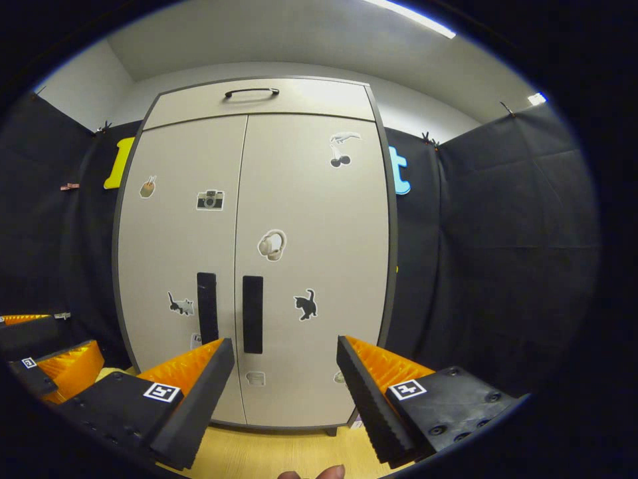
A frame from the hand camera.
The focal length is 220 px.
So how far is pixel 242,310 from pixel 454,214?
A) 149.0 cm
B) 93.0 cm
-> B
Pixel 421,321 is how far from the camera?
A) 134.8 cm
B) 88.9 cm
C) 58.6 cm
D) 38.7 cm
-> B
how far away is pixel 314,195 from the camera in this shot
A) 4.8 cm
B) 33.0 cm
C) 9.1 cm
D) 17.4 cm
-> B
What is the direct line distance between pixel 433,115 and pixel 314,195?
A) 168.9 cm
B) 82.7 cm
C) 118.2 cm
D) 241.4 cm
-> A
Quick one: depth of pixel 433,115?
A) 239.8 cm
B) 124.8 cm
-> B
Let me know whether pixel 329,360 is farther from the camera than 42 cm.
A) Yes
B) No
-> B
